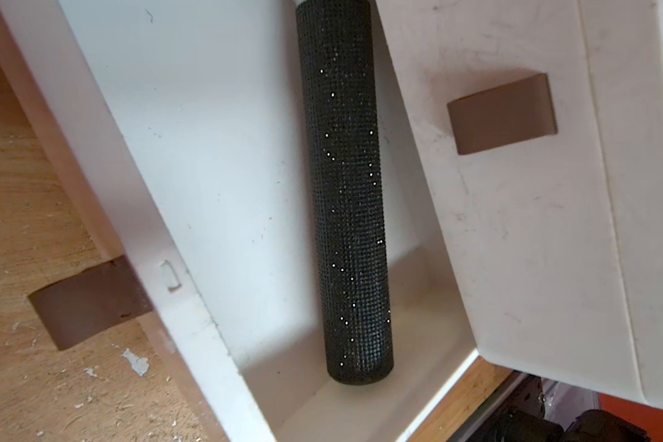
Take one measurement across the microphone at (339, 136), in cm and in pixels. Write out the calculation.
Actual size ≈ 3.7 cm
Edges: (307, 141), (378, 132)
Size in pixels = √((378 − 307)² + (141 − 132)²) = 72 px
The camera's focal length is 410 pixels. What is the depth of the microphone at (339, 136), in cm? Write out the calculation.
Depth = focal length × actual size / size in pixels = 410 × 3.7 / 72 = 21.1 cm
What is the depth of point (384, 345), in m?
0.227
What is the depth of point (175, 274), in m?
0.132
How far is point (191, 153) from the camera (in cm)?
20.4
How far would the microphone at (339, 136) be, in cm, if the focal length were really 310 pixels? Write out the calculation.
Depth = focal length × actual size / size in pixels = 310 × 3.7 / 72 = 15.9 cm
